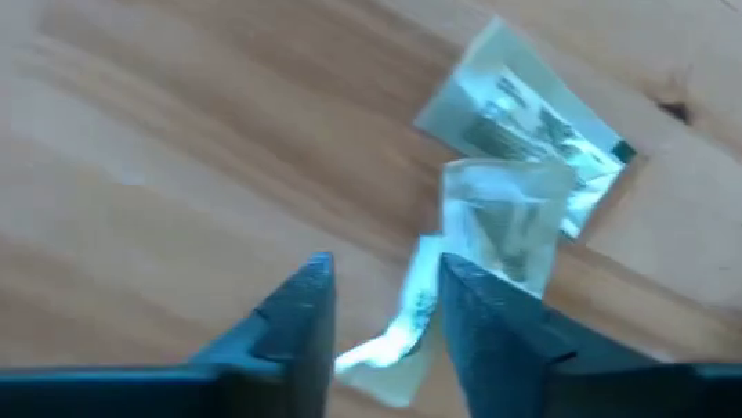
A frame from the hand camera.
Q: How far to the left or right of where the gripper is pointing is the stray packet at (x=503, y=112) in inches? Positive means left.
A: -1.3
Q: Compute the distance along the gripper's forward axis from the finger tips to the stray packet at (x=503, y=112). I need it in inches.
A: 1.2
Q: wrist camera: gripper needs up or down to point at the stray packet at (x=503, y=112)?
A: up
